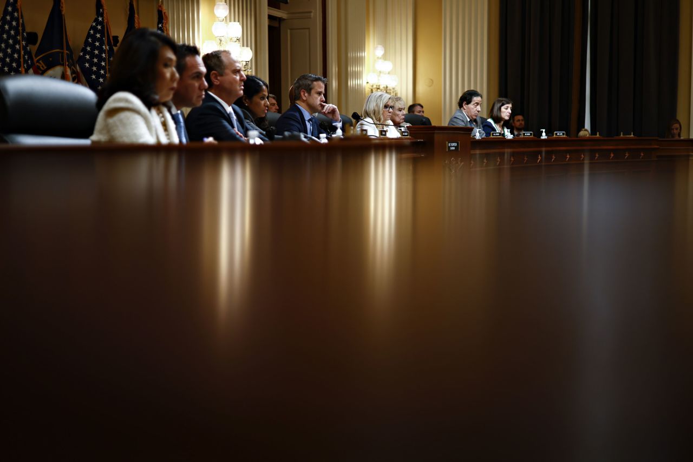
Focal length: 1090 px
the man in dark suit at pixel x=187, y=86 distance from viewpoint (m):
4.92
